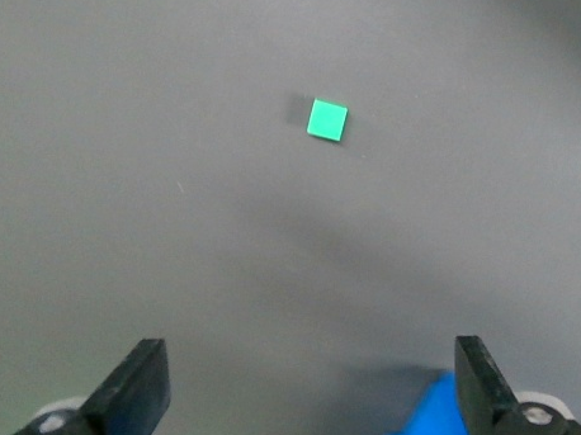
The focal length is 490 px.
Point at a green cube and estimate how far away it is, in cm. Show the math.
Position in the image: (327, 121)
Opposite edges: (323, 137), (331, 103)
Size in the image = √((331 − 323)² + (137 − 103)²) = 35 px
True size ≈ 3.7 cm
Distance from the camera = focal length × true size / size in the image = 490 × 3.7 / 35 = 51.8 cm
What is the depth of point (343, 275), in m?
0.597
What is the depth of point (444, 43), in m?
0.538
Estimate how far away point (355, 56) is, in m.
0.537
